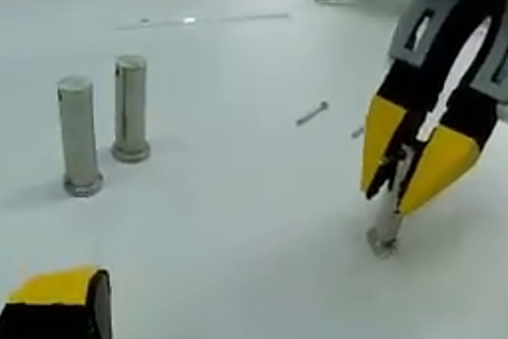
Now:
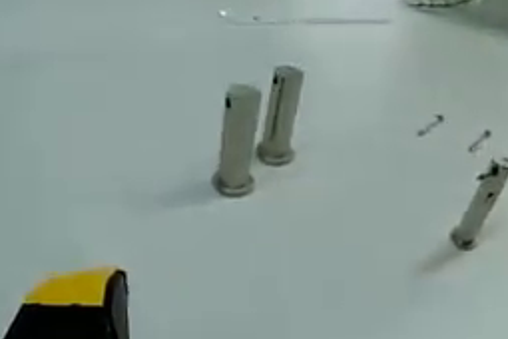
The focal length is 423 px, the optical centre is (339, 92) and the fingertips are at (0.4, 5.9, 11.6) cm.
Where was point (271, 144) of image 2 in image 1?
[125, 140]
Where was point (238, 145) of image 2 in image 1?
[77, 141]
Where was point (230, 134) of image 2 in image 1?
[67, 130]
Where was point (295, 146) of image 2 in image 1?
[152, 141]
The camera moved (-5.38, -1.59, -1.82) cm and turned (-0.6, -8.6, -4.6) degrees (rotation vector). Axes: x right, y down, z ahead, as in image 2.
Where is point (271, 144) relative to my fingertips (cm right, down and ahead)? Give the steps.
Same point in image 1: (125, 140)
Lens distortion: too large to triangulate
Depth ≈ 27.7 cm
Right of the camera = (x - centre x) * depth / focal length = (271 - 339) * 27.7 / 423 = -4.5 cm
Down from the camera = (y - centre y) * depth / focal length = (144 - 92) * 27.7 / 423 = 3.4 cm
Offset = (right, down, depth) - fingertips = (-4.5, 3.4, 27.7) - (0.4, 5.9, 11.6) = (-4.9, -2.5, 16.1) cm
Between the fingers? no
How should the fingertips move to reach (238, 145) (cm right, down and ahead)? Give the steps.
Same point in image 1: (77, 141)
Lens distortion: too large to triangulate
Depth ≈ 23.0 cm
Right of the camera = (x - centre x) * depth / focal length = (238 - 339) * 23.0 / 423 = -5.5 cm
Down from the camera = (y - centre y) * depth / focal length = (145 - 92) * 23.0 / 423 = 2.9 cm
Offset = (right, down, depth) - fingertips = (-5.5, 2.9, 23.0) - (0.4, 5.9, 11.6) = (-5.9, -3.0, 11.4) cm
Between the fingers? no
